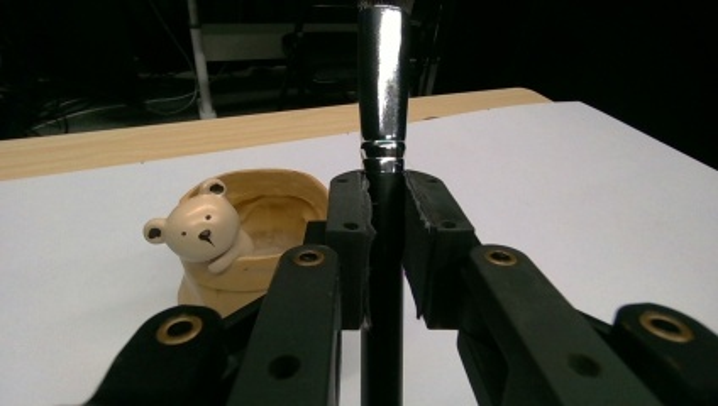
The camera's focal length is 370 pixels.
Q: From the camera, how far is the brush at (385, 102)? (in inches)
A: 3.6 inches
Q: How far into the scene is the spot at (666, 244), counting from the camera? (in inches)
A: 12.5 inches
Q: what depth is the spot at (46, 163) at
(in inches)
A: 12.5 inches
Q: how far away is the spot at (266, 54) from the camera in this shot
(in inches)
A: 58.6 inches
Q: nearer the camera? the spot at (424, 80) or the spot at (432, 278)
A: the spot at (432, 278)
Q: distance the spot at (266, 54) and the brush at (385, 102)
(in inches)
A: 61.3 inches
